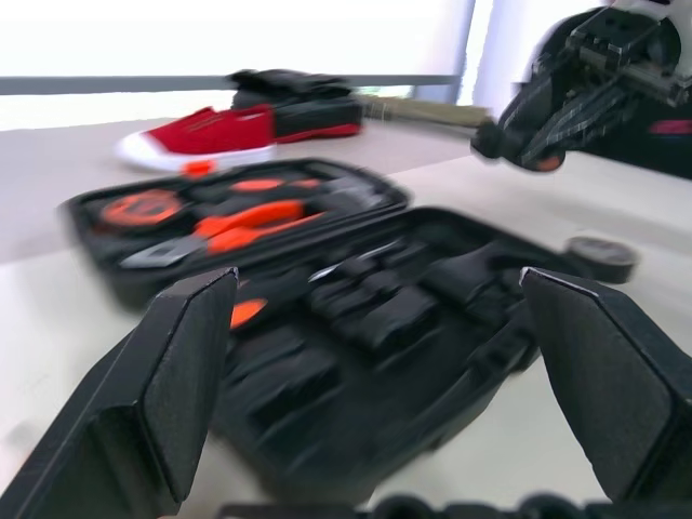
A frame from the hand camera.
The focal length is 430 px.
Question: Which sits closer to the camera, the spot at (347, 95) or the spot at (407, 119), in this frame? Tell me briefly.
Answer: I'd say the spot at (347, 95).

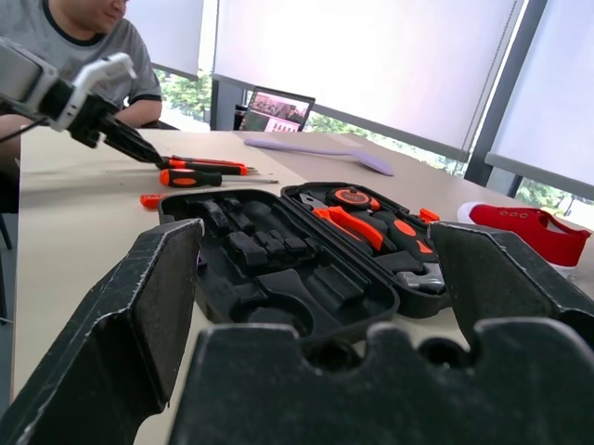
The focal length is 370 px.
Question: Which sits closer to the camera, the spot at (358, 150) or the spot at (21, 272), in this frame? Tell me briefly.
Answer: I'd say the spot at (21, 272).

